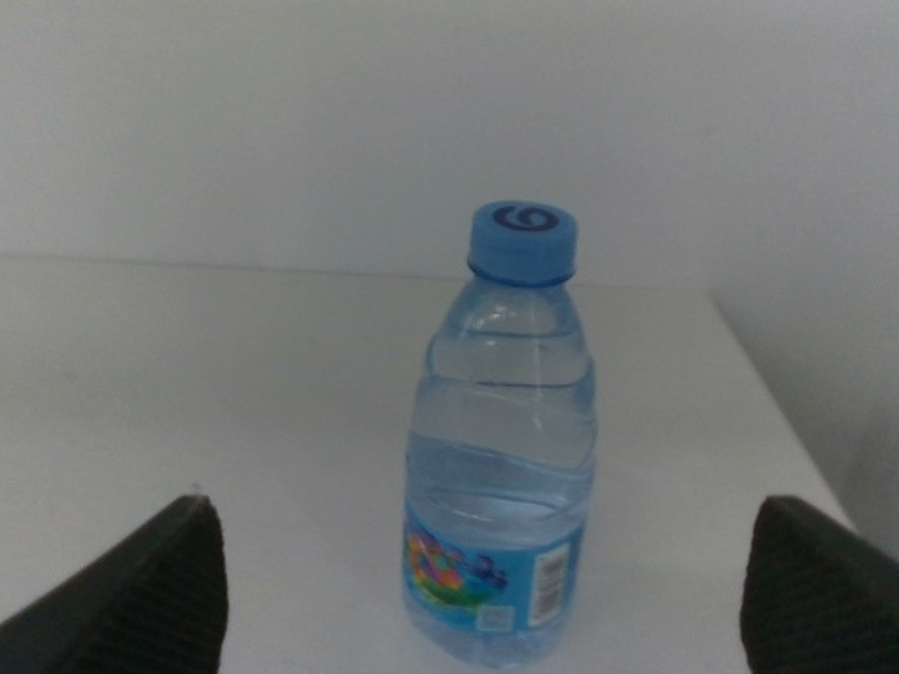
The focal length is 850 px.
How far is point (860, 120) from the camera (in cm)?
53.1
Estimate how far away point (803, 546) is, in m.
0.10
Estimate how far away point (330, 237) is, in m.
0.57
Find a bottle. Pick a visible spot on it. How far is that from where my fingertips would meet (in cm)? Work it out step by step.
Where the fingertips would meet: at (481, 568), depth: about 11.9 cm
Bottle: at (502, 438), depth: about 26.9 cm
Ahead = object depth - fingertip depth = 26.9 - 11.9 = 15.0 cm
Right of the fingertips: about 1.6 cm
Down from the fingertips: about 0.0 cm
Straight-line distance = sqrt(ahead^2 + right^2 + down^2) = sqrt(15.0^2 + 1.6^2 + 0.0^2) = 15.1 cm
